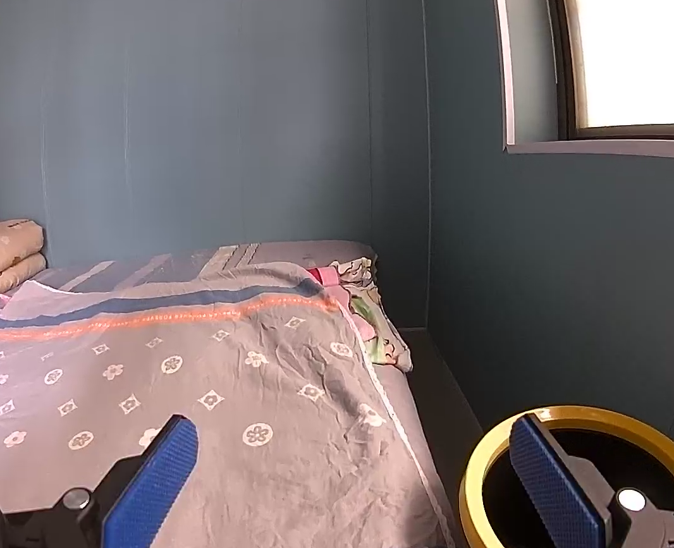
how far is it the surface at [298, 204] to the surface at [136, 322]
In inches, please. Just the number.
42.0
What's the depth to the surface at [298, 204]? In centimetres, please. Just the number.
176.8
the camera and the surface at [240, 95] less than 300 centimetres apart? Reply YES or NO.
YES
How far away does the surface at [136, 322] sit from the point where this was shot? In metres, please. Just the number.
0.839
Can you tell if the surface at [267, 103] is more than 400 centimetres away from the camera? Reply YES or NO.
NO
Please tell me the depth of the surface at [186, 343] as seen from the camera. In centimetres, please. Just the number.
71.6
